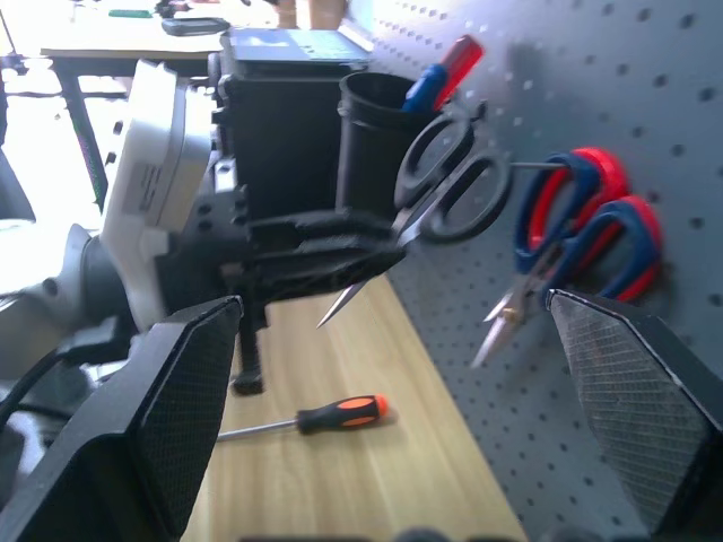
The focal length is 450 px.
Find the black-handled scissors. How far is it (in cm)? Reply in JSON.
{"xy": [450, 177], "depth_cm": 19.7}
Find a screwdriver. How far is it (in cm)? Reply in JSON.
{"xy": [365, 409], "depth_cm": 41.4}
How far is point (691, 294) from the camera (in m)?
0.203
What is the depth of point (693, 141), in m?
0.195
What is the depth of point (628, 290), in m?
0.223
